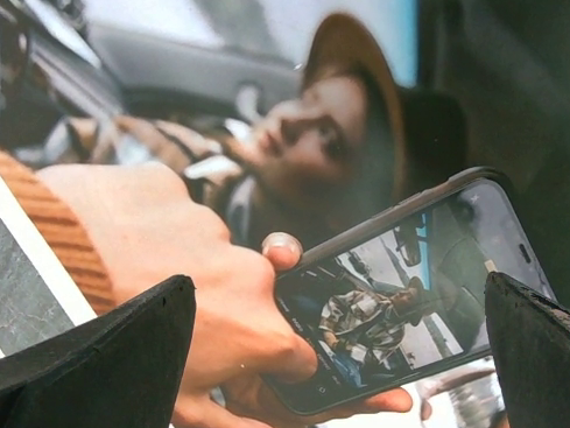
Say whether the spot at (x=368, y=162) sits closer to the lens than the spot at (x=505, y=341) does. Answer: no
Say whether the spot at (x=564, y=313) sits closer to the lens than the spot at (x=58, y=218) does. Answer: yes
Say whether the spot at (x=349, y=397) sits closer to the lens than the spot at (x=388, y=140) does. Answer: no
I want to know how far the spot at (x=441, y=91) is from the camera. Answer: 16.4 cm
